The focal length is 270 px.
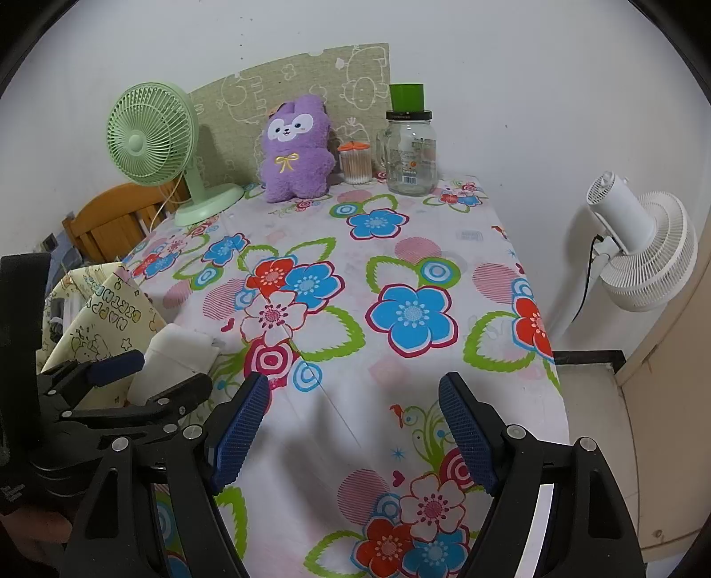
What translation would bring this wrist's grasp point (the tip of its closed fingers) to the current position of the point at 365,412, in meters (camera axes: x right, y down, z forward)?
(0.007, 0.037, 0.047)

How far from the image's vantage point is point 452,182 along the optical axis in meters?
0.447

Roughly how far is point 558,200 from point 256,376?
0.684m

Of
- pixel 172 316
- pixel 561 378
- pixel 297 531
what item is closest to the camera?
pixel 297 531

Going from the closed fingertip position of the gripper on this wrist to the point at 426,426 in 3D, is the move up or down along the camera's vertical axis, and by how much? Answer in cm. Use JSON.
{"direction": "down", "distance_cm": 4.4}

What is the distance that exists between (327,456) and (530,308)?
0.720 ft

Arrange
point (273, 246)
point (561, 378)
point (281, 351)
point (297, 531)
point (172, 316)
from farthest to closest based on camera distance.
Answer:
point (561, 378) > point (273, 246) > point (172, 316) > point (281, 351) > point (297, 531)

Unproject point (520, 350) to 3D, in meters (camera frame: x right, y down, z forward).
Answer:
(0.137, 0.038, 0.193)

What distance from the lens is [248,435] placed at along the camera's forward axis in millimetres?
86

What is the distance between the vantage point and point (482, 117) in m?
0.398

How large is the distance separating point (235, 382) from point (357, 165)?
415mm

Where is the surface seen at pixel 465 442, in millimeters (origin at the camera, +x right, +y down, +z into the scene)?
(40, 49, 83)

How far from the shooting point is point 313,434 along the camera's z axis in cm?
16.9

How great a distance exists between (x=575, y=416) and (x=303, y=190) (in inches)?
45.98

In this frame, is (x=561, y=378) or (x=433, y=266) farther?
(x=561, y=378)

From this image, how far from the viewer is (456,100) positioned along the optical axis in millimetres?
388

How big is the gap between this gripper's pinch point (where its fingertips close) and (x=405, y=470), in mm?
74

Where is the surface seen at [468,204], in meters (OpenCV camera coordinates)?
(0.179, -0.156, 0.381)

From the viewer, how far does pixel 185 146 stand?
352 mm

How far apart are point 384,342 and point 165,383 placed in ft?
0.615

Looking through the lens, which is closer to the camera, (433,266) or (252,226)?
(433,266)

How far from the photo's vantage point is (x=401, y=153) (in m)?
0.368

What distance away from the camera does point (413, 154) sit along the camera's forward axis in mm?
363

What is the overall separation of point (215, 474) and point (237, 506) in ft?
0.392

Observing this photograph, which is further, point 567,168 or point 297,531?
point 567,168

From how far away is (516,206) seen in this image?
51.0cm

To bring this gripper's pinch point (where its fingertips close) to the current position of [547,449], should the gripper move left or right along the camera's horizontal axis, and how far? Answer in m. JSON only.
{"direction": "right", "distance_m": 0.061}
